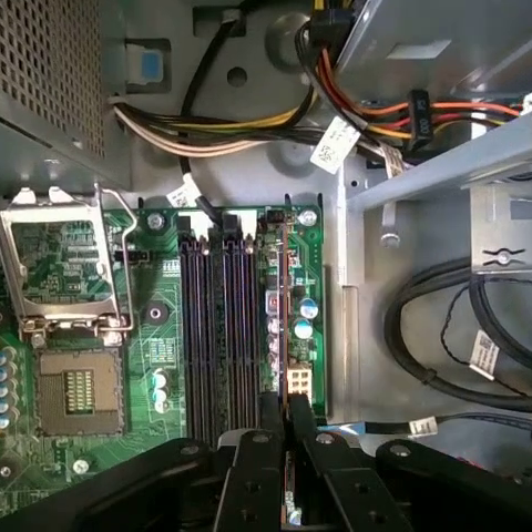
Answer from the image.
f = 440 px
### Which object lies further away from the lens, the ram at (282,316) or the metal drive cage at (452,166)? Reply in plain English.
Out of the ram at (282,316) and the metal drive cage at (452,166), the one further from the camera is the ram.

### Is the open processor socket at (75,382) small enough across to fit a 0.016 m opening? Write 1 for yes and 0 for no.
0

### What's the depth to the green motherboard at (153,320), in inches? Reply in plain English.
Along the camera's viewing axis, the green motherboard at (153,320) is 8.2 in out.

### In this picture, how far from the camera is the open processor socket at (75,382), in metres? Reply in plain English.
The range from the camera to the open processor socket at (75,382) is 0.207 m.

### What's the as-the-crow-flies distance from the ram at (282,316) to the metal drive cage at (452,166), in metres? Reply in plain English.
The straight-line distance between the ram at (282,316) and the metal drive cage at (452,166) is 0.113 m.

